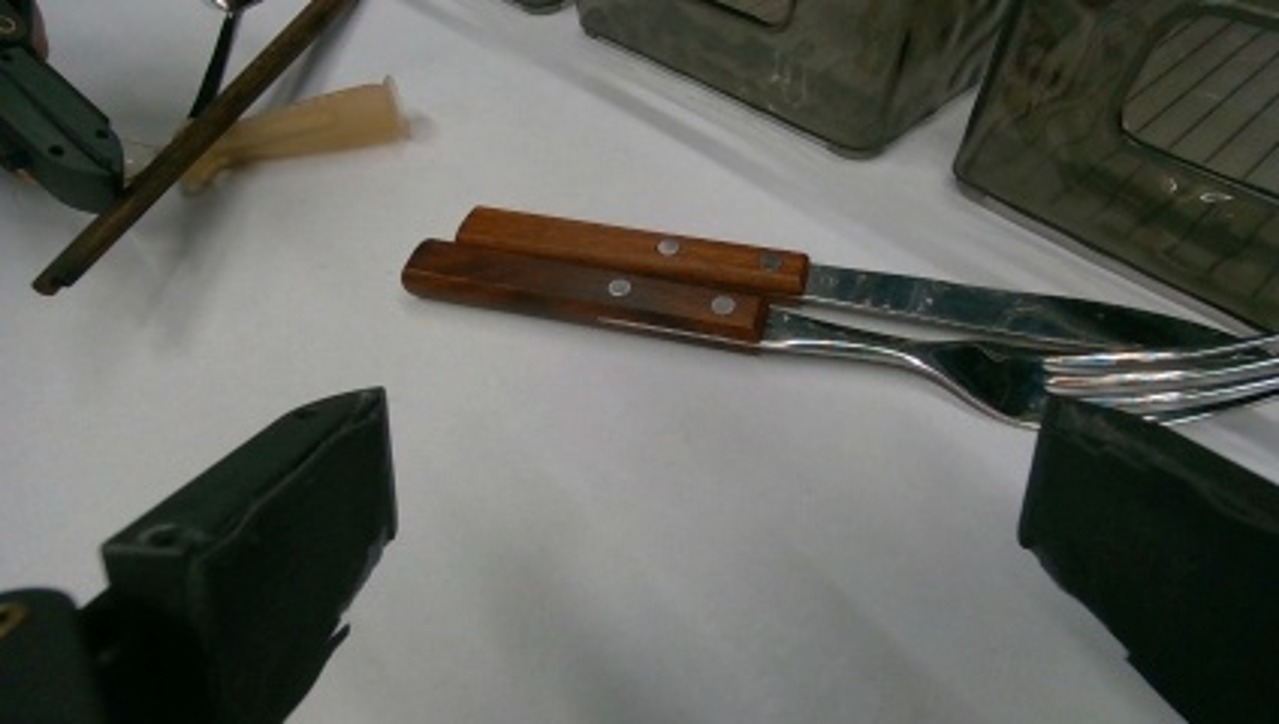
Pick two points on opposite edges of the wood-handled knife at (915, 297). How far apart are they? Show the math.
Physical size ≈ 18.2 cm
Opposite edges: (461, 223), (1197, 343)
Size in pixels = √((1197 − 461)² + (343 − 223)²) = 746 px
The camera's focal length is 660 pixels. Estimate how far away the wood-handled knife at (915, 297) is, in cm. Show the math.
Distance from the camera = focal length × physical size / size in pixels = 660 × 18.2 / 746 = 16.1 cm
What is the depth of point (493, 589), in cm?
12.9
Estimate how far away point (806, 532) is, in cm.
13.1
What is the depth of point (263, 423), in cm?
15.8
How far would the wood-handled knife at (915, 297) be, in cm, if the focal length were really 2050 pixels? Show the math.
Distance from the camera = focal length × physical size / size in pixels = 2050 × 18.2 / 746 = 50.0 cm
